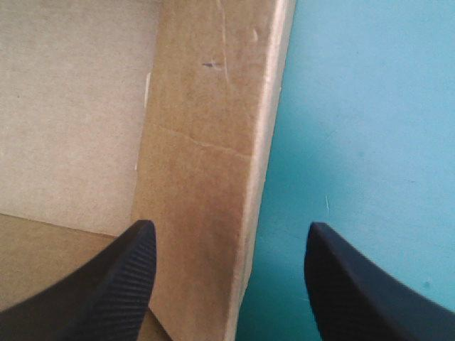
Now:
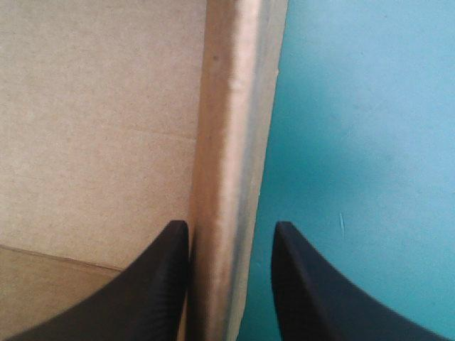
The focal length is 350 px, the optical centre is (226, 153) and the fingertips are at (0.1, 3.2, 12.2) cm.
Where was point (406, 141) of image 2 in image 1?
[374, 140]
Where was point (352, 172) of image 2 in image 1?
[333, 165]
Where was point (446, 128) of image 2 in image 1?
[403, 131]
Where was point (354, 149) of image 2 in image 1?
[335, 147]
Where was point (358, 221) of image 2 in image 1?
[339, 202]
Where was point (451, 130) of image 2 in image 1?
[406, 132]
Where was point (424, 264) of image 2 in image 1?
[390, 235]
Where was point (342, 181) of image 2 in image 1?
[325, 172]
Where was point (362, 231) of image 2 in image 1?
[342, 211]
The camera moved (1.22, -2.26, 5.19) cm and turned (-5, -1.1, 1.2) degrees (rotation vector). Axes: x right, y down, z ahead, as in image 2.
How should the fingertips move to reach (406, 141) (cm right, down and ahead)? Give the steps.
In image 1: (374, 140)
Lens distortion: small
Without the rotation = (374, 140) rotated by (5, 1.1, -1.2) degrees = (383, 106)
Parallax in y = 106 − 141 = -35 px
Pixels from centre = 106 − 153 = -47 px
Depth = (focal length × move down − pixels from centre × move ahead) ÷ parallax = (350 × (-2.26) − (-47) × 5.19) ÷ (-35) = (-791 − (-243.93)) ÷ (-35) = -547.07 ÷ (-35) = 15.6 cm
Right of the camera = (x − centre x) × depth ÷ focal length = (406 − 226) × 15.6 ÷ 350 = 8.0 cm
Down from the camera = (y − centre y) × depth ÷ focal length = (141 − 153) × 15.6 ÷ 350 = -0.5 cm
From the fingertips = (right, down, depth) − fingertips = (8.0, -0.5, 15.6) − (0.1, 3.2, 12.2) = (7.9, -3.7, 3.4) cm
Would closing now pinch that exact spot? no
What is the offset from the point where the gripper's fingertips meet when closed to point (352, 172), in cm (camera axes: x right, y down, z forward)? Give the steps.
In image 1: (333, 165)
Lens distortion: small
Without the rotation = (333, 165) rotated by (5, 1.1, -1.2) degrees = (340, 132)
Parallax in y = 132 − 172 = -40 px
Pixels from centre = 132 − 153 = -21 px
Depth = (focal length × move down − pixels from centre × move ahead) ÷ parallax = (350 × (-2.26) − (-21) × 5.19) ÷ (-40) = (-791 − (-108.99)) ÷ (-40) = -682.01 ÷ (-40) = 17.1 cm
Right of the camera = (x − centre x) × depth ÷ focal length = (352 − 226) × 17.1 ÷ 350 = 6.2 cm
Down from the camera = (y − centre y) × depth ÷ focal length = (172 − 153) × 17.1 ÷ 350 = 0.9 cm
From the fingertips = (right, down, depth) − fingertips = (6.2, 0.9, 17.1) − (0.1, 3.2, 12.2) = (6.1, -2.3, 4.9) cm
Would closing now pinch that exact spot? no
